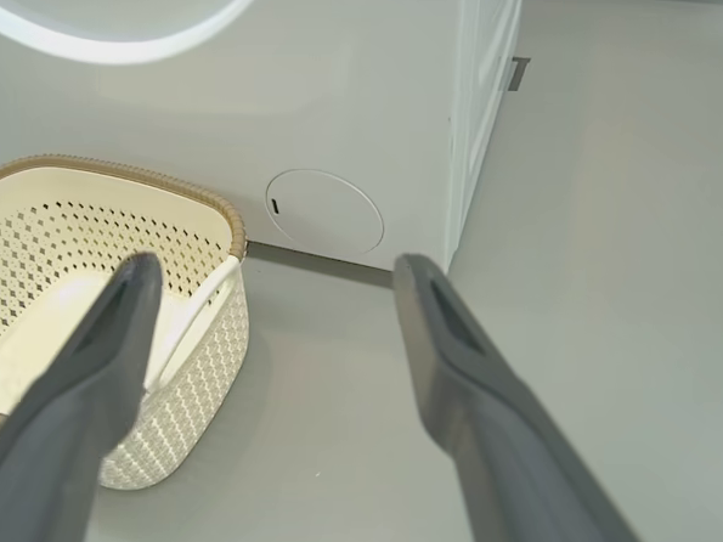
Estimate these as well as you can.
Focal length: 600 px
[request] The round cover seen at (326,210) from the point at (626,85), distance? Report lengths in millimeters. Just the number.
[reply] 434
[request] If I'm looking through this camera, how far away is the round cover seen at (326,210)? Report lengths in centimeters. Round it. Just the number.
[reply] 49
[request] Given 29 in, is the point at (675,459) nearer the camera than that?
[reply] Yep.
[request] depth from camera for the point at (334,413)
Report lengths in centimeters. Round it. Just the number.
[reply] 46
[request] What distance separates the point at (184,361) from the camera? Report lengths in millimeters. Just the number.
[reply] 354
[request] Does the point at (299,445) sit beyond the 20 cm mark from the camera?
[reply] Yep.
